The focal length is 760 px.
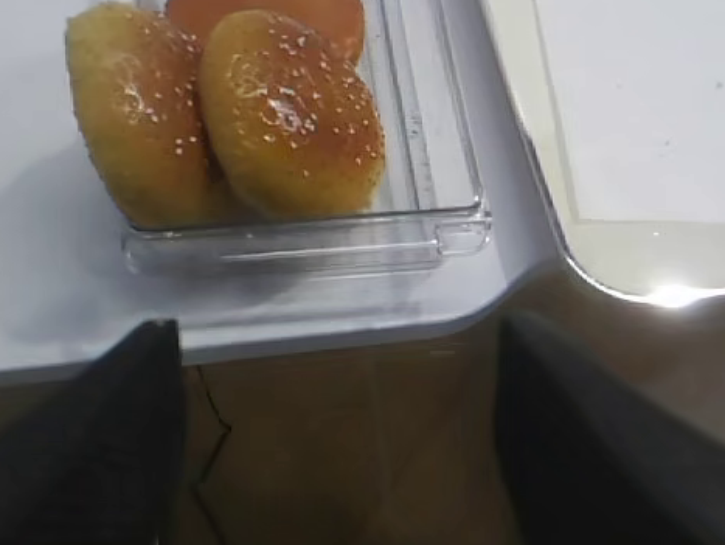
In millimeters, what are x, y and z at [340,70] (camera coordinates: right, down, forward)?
(-9, -81, 300)

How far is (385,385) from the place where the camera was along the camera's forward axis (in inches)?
45.02

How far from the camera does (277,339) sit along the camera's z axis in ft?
1.019

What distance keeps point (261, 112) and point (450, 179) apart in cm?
11.1

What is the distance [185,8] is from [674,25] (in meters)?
0.249

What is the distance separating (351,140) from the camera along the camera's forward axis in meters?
0.292

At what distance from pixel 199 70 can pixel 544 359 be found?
21.1cm

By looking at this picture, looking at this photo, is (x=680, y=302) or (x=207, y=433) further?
(x=207, y=433)

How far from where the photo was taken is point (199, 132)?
272 millimetres

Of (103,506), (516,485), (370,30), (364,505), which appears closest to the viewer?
(103,506)

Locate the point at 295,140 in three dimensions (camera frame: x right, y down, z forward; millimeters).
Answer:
(-24, -48, 272)

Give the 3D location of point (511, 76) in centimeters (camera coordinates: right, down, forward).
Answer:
(7.4, -9.7, 37.6)

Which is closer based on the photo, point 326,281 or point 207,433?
point 326,281

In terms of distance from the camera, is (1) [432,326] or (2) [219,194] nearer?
(2) [219,194]

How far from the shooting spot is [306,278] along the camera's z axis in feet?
1.051

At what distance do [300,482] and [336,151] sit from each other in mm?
870

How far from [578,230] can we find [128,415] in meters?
0.277

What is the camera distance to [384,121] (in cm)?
35.9

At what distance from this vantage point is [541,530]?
0.105 m

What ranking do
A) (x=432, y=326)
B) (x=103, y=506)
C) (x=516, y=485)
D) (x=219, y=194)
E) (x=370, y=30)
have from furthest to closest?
(x=370, y=30) > (x=432, y=326) > (x=219, y=194) > (x=516, y=485) > (x=103, y=506)

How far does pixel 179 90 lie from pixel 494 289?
15.2cm

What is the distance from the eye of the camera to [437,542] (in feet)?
3.482

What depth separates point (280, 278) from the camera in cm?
32.1
